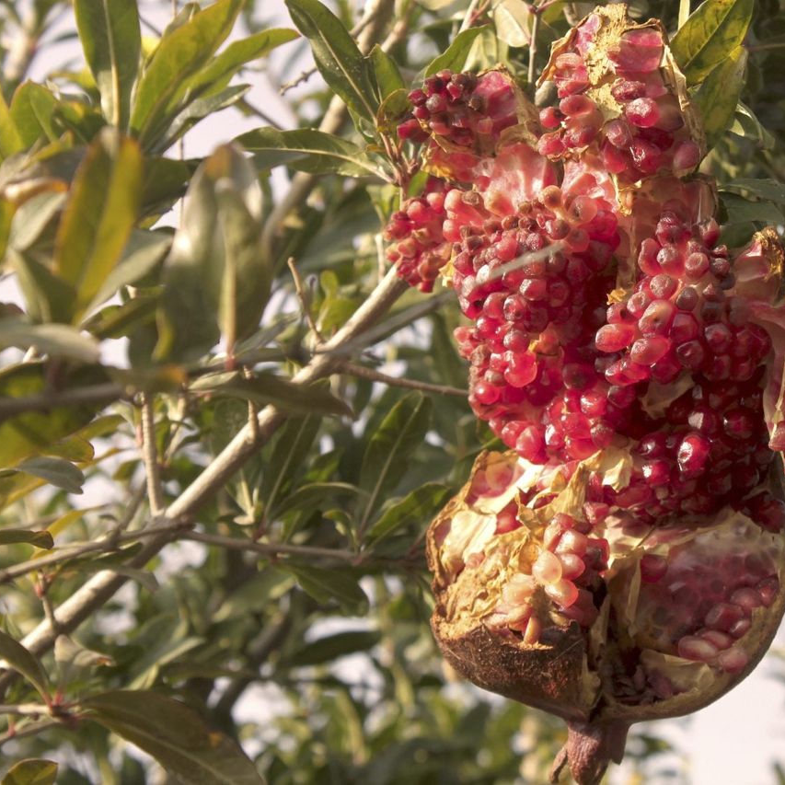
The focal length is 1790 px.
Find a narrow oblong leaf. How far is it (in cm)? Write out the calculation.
Position in the image: (98, 219)
Edge pixels: (67, 321), (121, 137)
Size in the image = √((121 − 67)² + (321 − 137)²) = 192 px
Physical size ≈ 3.6 cm
Distance from the camera = focal length × physical size / size in the image = 1790 × 3.6 / 192 = 33.6 cm
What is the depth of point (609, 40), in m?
0.413
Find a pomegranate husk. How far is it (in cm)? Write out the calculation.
Position in the image: (575, 647)
Edge pixels: (433, 594), (762, 651)
Size in the image = √((762 − 433)² + (651 − 594)²) = 334 px
Physical size ≈ 7.9 cm
Distance from the camera = focal length × physical size / size in the image = 1790 × 7.9 / 334 = 42.3 cm
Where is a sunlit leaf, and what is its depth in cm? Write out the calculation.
Position in the image: (171, 735)
Edge pixels: (91, 696), (260, 783)
Size in the image = √((260 − 91)² + (783 − 696)²) = 190 px
Physical size ≈ 4.6 cm
Distance from the camera = focal length × physical size / size in the image = 1790 × 4.6 / 190 = 43.3 cm
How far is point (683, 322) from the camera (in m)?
0.401
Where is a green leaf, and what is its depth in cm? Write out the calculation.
Position in the image: (214, 260)
Edge pixels: (193, 357), (236, 147)
Size in the image = √((236 − 193)² + (357 − 147)²) = 214 px
Physical size ≈ 4.1 cm
Distance from the camera = focal length × physical size / size in the image = 1790 × 4.1 / 214 = 34.3 cm
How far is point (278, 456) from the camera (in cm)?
53.0
